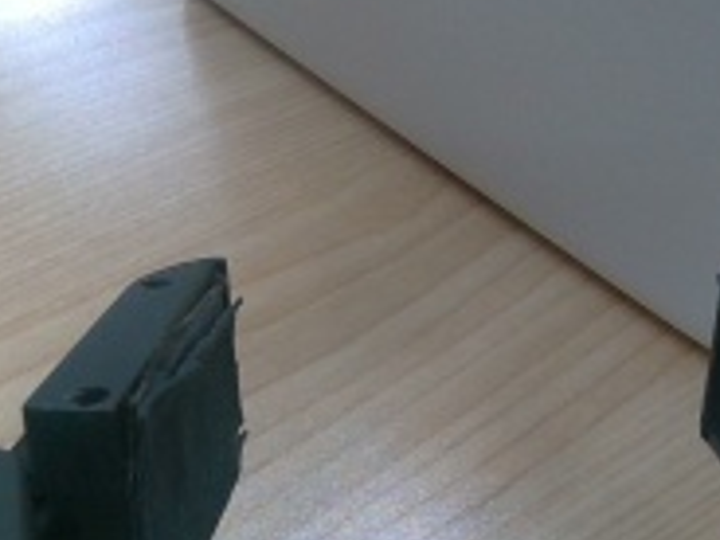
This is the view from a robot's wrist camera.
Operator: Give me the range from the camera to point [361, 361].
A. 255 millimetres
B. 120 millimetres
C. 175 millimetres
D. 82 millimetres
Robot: C. 175 millimetres
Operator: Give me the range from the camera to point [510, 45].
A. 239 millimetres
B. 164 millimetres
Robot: B. 164 millimetres
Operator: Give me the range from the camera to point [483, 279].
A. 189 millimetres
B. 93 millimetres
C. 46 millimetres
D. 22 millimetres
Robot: A. 189 millimetres
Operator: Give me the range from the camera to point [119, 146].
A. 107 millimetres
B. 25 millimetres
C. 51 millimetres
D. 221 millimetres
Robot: D. 221 millimetres
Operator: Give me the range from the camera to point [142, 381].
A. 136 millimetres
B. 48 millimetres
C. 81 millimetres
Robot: C. 81 millimetres
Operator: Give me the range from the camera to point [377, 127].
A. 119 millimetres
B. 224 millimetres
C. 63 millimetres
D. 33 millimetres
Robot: B. 224 millimetres
